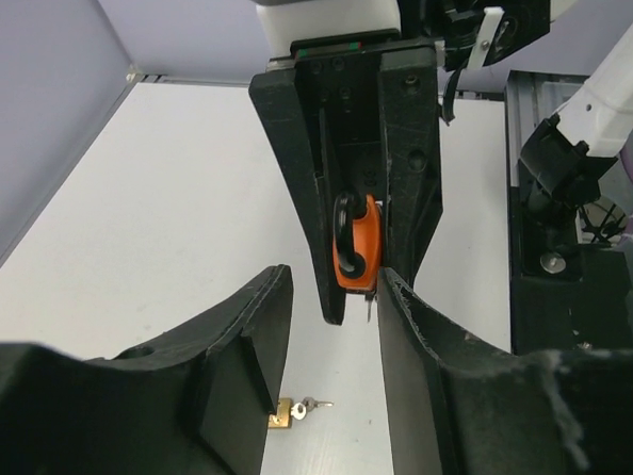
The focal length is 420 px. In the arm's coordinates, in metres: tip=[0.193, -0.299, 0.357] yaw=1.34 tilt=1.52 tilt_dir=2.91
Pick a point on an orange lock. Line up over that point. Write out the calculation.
Orange lock: at (356, 249)
Going straight down, the gripper lands at: (369, 441)
Error right in the picture: about 0.008 m, ignoring height (the point only appears left of the landing spot because of the viewpoint)
Error up in the picture: about 0.020 m
Picture right, in the arm's axes = (cos(yaw), sin(yaw)) = (cos(1.34), sin(1.34)) = (0.229, 0.973)
Picture up, in the arm's axes = (-sin(yaw), cos(yaw)) = (-0.973, 0.229)
Move = error right * picture right + error up * picture up = 0.008 * (0.229, 0.973) + 0.020 * (-0.973, 0.229) = (-0.018, 0.012) m
New position = tip + move = (0.193, -0.299) + (-0.018, 0.012) = (0.175, -0.287) m
Distance to move = sqrt((-0.018)^2 + 0.012^2) = 0.022 m
Lined up already (within 0.02 m)? 0.022 >= 0.02, so no
